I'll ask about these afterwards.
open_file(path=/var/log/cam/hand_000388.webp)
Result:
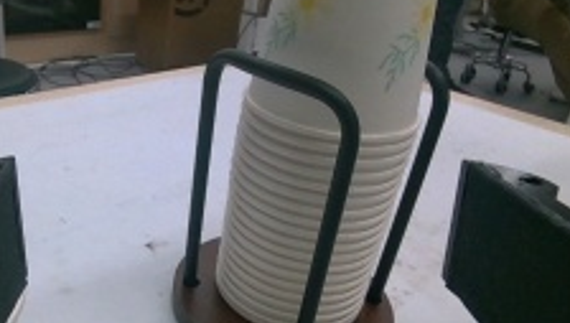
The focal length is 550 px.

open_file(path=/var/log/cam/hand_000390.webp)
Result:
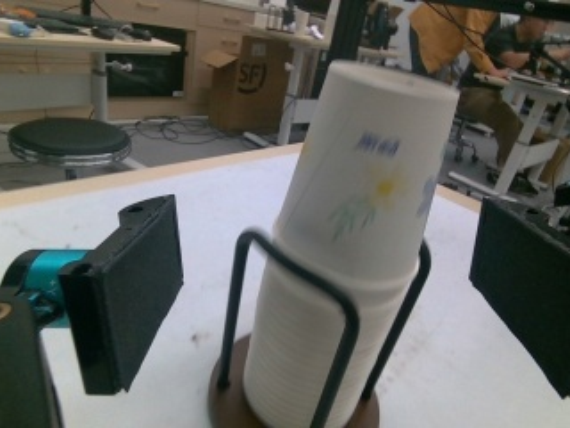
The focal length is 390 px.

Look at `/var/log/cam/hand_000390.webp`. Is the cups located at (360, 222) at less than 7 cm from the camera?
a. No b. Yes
a
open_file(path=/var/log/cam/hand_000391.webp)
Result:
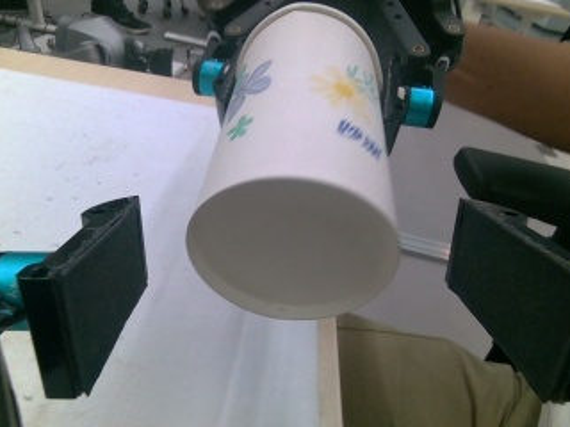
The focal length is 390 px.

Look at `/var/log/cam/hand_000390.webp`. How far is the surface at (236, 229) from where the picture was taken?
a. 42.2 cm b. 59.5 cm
a
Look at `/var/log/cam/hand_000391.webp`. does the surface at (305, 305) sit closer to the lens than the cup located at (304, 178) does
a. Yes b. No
b
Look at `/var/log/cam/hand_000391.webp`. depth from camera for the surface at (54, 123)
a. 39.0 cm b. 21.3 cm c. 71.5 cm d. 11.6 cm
a
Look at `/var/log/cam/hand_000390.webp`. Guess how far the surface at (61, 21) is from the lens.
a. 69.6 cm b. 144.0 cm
b
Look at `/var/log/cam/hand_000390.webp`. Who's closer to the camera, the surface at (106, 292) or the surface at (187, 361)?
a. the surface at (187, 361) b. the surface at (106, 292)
b
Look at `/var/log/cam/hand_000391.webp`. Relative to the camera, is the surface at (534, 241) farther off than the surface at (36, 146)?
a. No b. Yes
a
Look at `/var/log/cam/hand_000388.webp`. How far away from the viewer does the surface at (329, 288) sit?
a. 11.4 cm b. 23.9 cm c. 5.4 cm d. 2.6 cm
b
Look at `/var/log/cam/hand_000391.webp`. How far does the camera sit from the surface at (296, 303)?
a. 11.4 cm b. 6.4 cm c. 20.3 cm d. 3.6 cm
a
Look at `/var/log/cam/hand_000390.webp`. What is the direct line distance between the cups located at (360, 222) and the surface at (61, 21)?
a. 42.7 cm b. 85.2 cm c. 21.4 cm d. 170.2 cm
d
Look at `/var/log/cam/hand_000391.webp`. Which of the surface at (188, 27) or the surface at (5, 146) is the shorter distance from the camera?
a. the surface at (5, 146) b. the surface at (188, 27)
a
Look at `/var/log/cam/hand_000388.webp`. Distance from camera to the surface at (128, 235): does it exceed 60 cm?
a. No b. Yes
a
